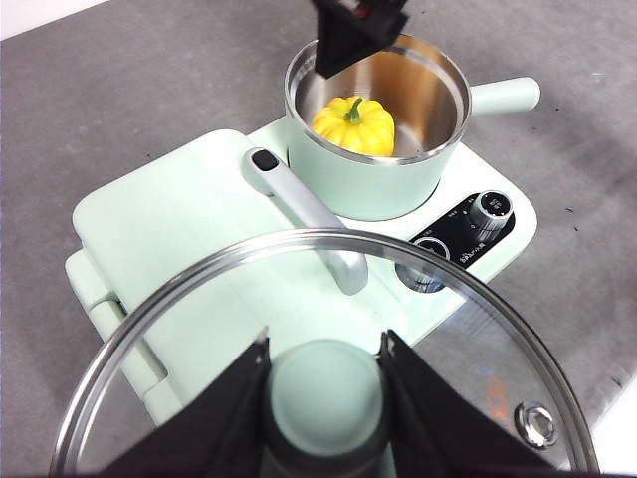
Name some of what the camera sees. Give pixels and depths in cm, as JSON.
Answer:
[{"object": "lid", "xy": [499, 329], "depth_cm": 16.3}, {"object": "yellow pumpkin", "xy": [354, 124], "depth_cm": 40.1}]

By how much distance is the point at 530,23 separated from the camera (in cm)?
67.8

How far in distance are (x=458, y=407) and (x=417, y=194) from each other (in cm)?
32.8

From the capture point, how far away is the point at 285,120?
0.467 m

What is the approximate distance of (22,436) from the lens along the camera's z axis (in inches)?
14.05

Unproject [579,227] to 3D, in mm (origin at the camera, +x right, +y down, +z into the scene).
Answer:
(275, -13, 493)

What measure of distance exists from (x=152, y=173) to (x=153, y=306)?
262mm

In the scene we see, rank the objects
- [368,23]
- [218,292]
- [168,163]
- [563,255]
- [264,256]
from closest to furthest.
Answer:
1. [264,256]
2. [368,23]
3. [218,292]
4. [168,163]
5. [563,255]

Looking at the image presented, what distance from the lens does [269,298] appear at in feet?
1.092

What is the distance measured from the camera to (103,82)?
0.561m

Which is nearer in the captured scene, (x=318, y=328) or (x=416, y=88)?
(x=318, y=328)

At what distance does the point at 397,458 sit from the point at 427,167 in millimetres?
288

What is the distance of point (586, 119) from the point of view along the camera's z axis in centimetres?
58.0

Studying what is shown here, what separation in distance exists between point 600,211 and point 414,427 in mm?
513

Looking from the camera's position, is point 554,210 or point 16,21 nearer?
point 554,210

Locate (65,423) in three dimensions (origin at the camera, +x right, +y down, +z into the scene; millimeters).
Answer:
(-75, 53, 131)

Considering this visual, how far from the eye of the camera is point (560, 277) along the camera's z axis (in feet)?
1.507

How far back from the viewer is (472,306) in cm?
16.9
